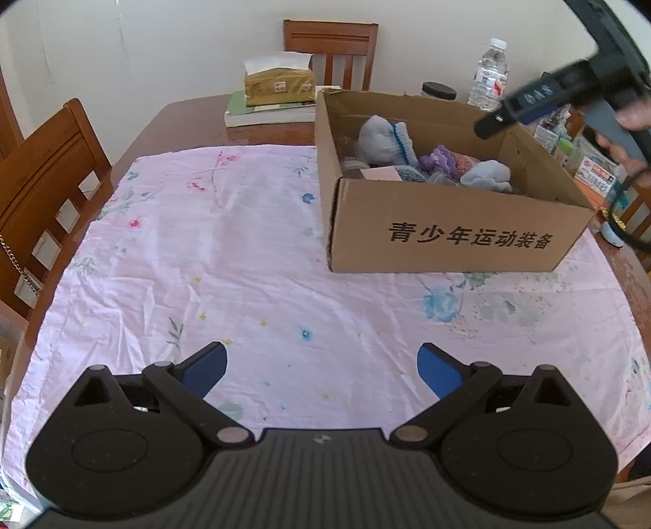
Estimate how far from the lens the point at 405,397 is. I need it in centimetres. approx. 21.5 cm
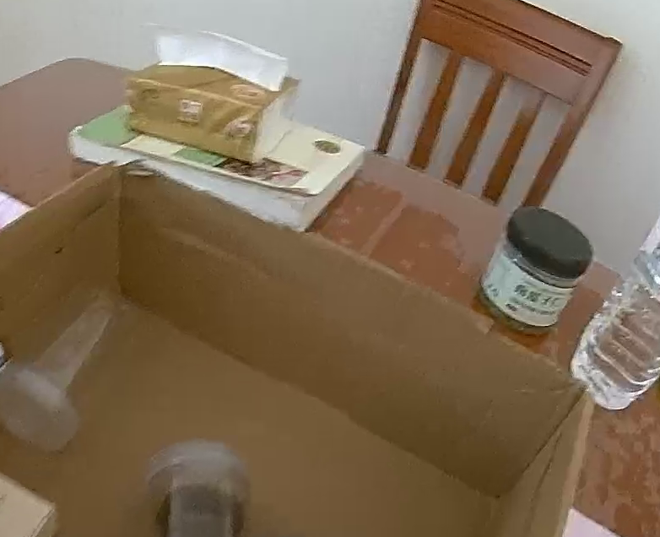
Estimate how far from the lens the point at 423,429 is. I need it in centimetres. approx. 34.8 cm
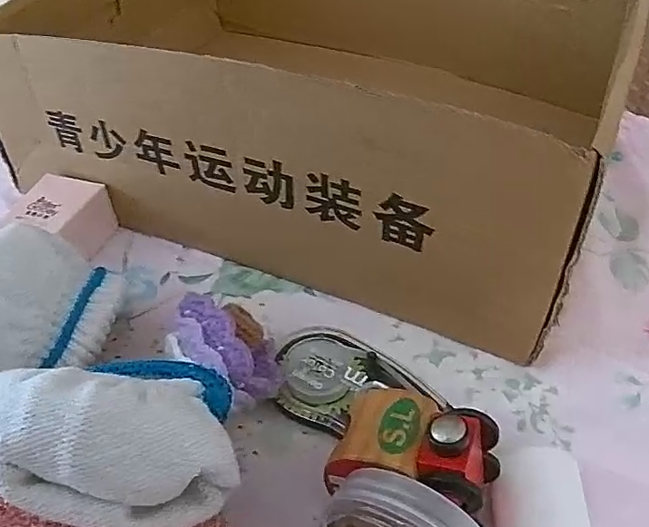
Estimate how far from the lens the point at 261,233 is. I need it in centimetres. approx. 28.4 cm
